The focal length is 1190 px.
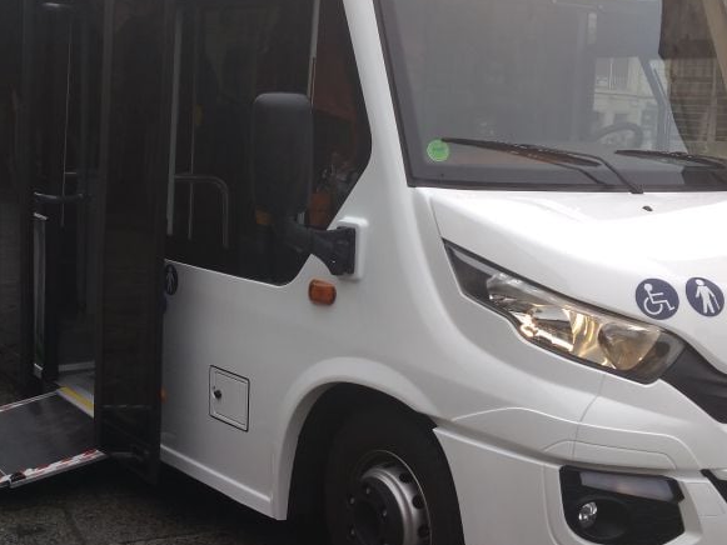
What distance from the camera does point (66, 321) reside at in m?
6.05

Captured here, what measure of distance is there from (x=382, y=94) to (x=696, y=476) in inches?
58.2

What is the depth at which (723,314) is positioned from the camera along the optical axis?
336 centimetres

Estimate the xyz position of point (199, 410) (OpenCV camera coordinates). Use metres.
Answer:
(-0.65, 0.54, 4.68)

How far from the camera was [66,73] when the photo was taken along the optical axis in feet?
19.0

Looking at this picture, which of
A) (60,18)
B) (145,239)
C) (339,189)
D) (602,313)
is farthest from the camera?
(60,18)

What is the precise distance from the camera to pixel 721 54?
15.5ft

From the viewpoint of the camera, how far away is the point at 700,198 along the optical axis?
4138 millimetres

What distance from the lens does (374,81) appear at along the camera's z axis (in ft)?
12.3

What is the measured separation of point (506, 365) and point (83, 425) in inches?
107

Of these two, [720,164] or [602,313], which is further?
[720,164]

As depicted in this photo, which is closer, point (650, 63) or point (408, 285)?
point (408, 285)

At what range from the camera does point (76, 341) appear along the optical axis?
606cm

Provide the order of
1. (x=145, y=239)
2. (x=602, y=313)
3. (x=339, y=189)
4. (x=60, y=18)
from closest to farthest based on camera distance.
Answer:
(x=602, y=313) → (x=339, y=189) → (x=145, y=239) → (x=60, y=18)

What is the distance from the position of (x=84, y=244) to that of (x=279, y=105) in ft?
9.15

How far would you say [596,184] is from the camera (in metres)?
3.93

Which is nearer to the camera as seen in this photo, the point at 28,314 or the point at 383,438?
the point at 383,438

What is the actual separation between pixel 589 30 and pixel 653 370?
1.49m

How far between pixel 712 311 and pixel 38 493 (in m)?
3.23

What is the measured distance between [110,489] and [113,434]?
482mm

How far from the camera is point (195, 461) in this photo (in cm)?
470

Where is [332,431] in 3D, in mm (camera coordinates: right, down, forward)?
(-111, 564, 4213)

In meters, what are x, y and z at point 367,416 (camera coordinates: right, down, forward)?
(0.01, 0.48, 3.93)
